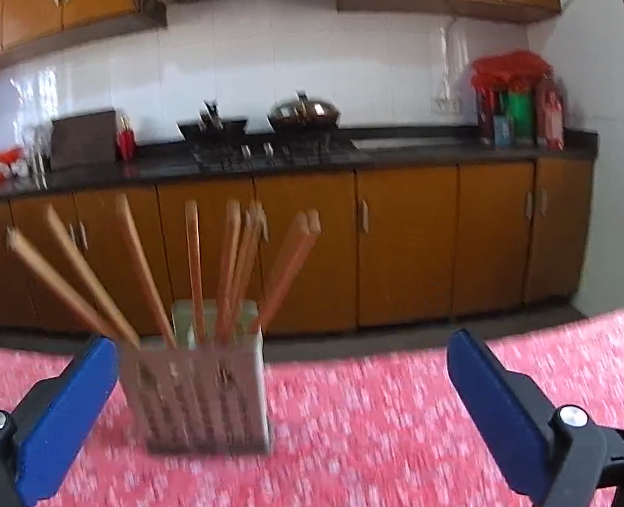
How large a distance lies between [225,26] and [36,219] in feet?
4.410

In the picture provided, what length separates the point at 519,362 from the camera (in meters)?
0.481

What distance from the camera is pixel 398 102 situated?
1964 mm

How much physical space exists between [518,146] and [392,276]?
86.0 cm

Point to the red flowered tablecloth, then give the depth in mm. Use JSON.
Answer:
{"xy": [348, 497], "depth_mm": 312}

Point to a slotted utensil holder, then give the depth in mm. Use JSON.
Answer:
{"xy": [203, 394], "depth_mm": 331}

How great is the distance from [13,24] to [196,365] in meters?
2.115

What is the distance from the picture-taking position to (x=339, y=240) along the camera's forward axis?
156.9 centimetres

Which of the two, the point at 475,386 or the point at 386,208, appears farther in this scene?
the point at 386,208

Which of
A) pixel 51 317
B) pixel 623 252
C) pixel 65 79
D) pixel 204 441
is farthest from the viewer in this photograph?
pixel 65 79

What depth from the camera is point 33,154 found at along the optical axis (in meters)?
1.803

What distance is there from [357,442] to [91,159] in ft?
6.725

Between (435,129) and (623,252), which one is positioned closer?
(623,252)

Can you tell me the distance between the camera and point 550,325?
5.383 ft

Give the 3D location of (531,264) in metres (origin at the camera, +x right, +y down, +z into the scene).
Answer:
(1.024, 0.067, 1.654)

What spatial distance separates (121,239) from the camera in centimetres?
151.2

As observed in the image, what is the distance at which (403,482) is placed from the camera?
1.060 feet

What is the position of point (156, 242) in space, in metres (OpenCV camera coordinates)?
(-0.626, -0.040, 1.525)

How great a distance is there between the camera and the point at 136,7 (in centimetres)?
139.1
